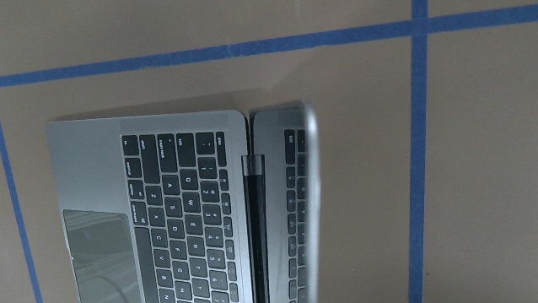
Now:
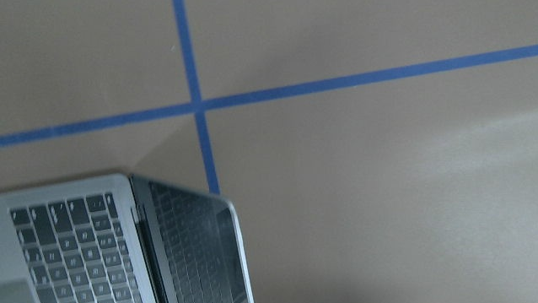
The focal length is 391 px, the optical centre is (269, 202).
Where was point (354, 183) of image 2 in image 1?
out of view
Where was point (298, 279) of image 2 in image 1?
[515, 287]
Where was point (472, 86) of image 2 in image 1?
out of view
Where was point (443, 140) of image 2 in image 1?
out of view
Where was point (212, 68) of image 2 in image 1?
out of view
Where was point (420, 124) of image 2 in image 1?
out of view
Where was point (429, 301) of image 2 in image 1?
out of view
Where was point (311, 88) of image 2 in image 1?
out of view
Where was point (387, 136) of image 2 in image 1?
out of view
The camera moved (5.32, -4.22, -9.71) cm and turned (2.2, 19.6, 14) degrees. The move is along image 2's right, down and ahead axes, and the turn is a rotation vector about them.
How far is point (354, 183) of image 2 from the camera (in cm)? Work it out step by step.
Match in image 1: out of view, so can't triangulate
Estimated depth ≈ 39.7 cm
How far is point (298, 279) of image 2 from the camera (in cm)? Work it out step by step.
Match in image 1: (515, 287)
Lens distortion: small
Corrected for the turn = (515, 287) rotated by (-2.2, -19.6, -14) degrees = (371, 251)
Disparity in x = 371 - 298 = 73 px
Pixels from centre = 371 - 269 = 102 px
Depth = (focal length × move right - pixels from centre × move ahead) / disparity = (391 × 5.32 - 102 × (-9.71)) / 73 = (2080.12 - (-990.42)) / 73 = 3070.54 / 73 = 42.1 cm
